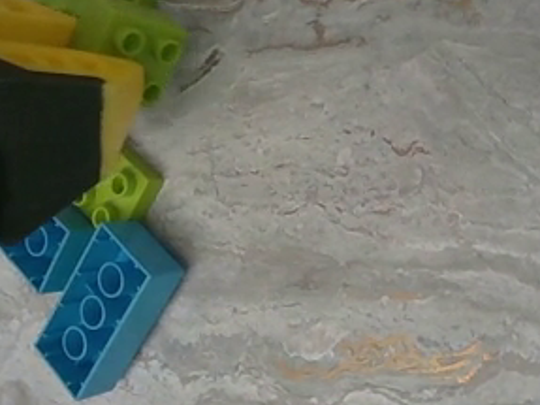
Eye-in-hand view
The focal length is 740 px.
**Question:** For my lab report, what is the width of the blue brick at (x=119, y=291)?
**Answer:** 1.5 in.

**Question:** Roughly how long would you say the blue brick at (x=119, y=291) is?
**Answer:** 2.7 in.

